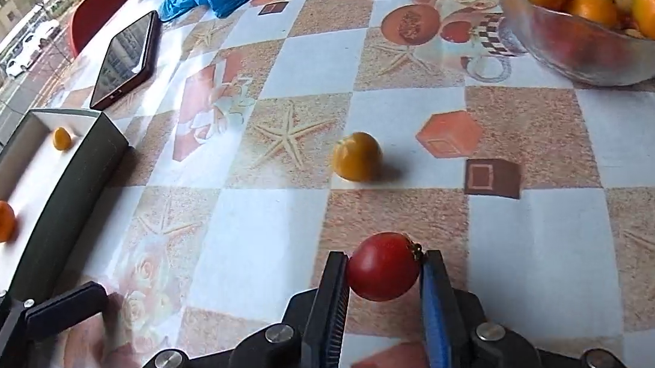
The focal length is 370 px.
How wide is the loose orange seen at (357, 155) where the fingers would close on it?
22 millimeters
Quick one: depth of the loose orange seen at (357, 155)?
160 millimeters
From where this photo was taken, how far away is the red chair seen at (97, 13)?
735 millimeters
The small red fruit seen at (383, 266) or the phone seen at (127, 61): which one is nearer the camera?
the small red fruit
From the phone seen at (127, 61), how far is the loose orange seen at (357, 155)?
306 millimeters
